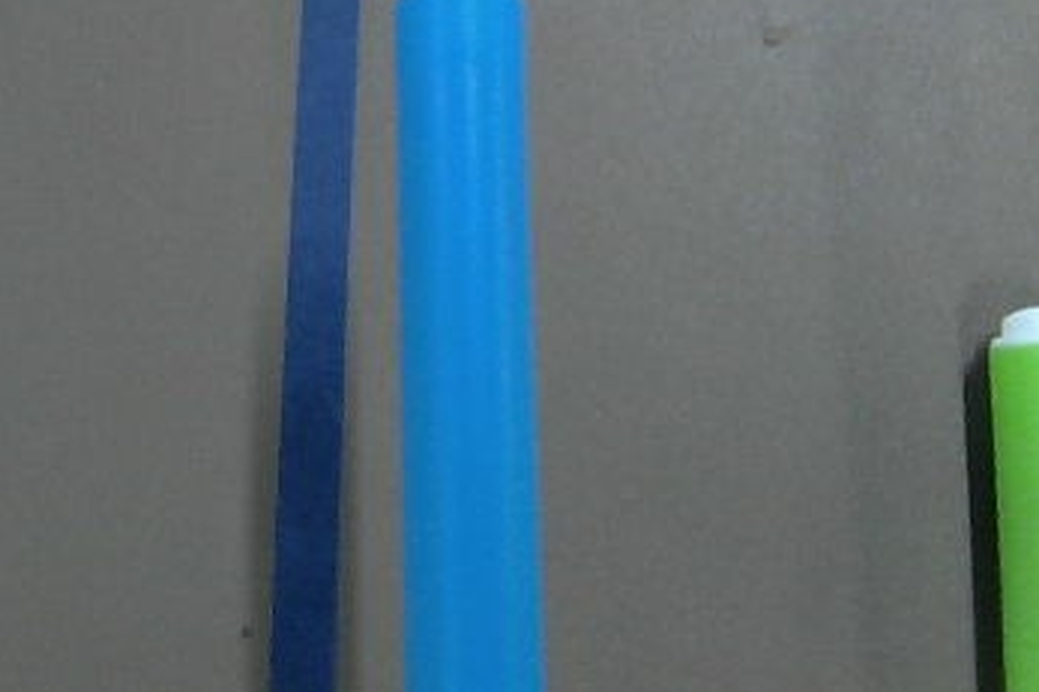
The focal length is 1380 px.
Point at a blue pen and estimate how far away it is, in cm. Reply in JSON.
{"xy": [471, 534], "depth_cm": 14.7}
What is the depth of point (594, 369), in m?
0.220
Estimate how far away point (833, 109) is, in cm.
22.8
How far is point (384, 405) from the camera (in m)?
0.220
